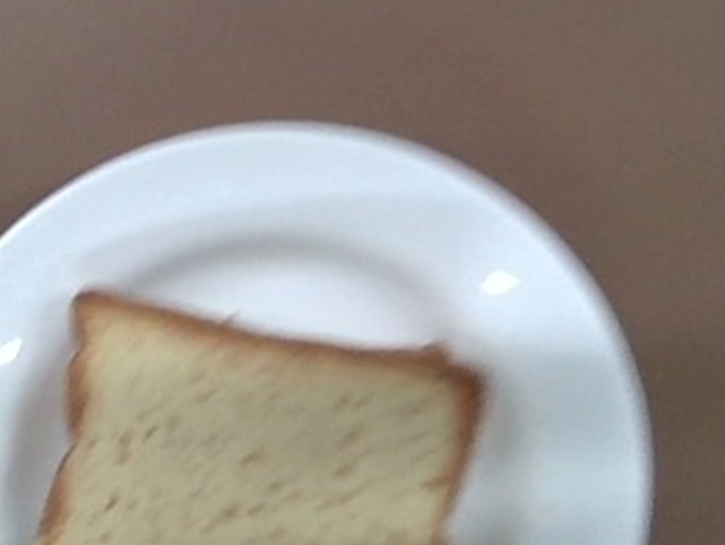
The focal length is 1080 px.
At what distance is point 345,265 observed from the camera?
328 millimetres

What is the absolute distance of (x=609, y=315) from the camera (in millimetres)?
361

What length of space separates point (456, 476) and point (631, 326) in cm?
9.9

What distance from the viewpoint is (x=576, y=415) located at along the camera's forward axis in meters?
0.33

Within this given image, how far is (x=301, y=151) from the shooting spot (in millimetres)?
303

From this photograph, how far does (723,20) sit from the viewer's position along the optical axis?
1.162 ft

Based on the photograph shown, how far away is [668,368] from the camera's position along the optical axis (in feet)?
1.21

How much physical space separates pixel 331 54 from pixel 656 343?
0.14 m

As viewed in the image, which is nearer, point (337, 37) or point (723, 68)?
point (337, 37)

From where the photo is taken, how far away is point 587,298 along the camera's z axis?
32.2 centimetres

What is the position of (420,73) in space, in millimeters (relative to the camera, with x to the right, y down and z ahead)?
(18, -62, 339)

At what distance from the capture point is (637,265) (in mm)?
361

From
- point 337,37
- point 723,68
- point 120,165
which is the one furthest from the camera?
point 723,68

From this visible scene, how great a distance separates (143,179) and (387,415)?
9.4 centimetres

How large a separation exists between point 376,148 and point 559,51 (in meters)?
0.08

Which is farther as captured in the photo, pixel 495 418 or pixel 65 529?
pixel 495 418

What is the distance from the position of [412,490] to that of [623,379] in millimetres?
77

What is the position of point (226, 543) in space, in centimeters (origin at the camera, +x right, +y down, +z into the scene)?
(-3.8, 7.5, 29.7)

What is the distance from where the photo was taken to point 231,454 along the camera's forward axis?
296 millimetres

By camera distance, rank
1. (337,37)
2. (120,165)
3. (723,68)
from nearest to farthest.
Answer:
(120,165), (337,37), (723,68)

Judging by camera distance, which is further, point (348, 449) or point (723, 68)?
point (723, 68)

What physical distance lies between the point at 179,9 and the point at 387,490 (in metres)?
0.15

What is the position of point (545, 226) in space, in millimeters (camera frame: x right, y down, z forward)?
(58, -15, 353)
